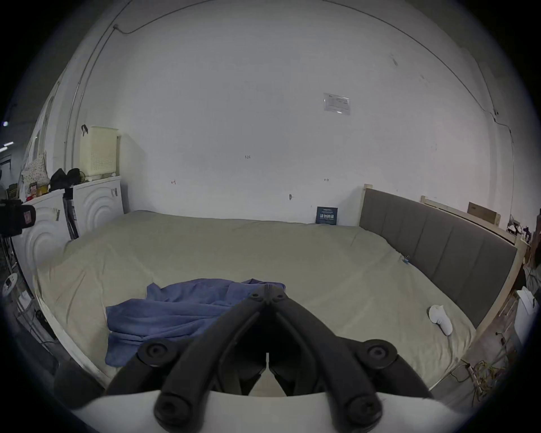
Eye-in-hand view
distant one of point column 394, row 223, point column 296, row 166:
Point column 296, row 166.
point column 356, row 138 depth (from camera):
1063 mm.
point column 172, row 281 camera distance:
448 mm.
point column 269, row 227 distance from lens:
1057 mm.
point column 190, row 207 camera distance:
1230 mm.
